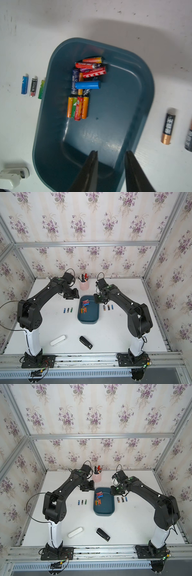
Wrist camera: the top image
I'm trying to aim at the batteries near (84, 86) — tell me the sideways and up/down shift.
left: 4.6 centimetres, up: 1.1 centimetres
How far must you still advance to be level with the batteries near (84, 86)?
12.6 centimetres
